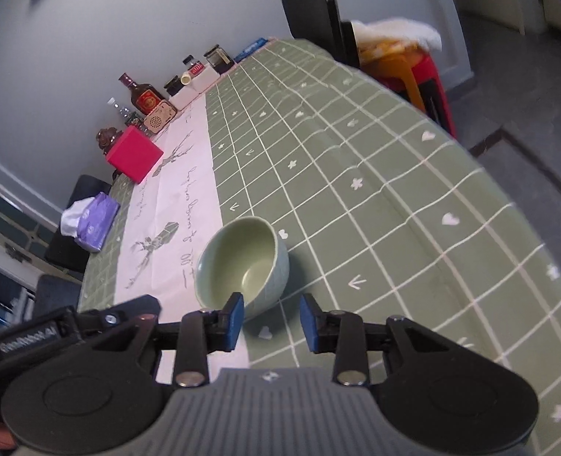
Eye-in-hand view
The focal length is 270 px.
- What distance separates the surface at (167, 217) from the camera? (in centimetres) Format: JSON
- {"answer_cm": 47.6}
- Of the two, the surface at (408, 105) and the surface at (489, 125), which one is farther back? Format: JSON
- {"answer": "surface at (489, 125)"}
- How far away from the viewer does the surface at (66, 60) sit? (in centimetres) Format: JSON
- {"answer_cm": 64.0}
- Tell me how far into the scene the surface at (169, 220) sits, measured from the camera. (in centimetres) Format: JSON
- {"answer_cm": 47.0}
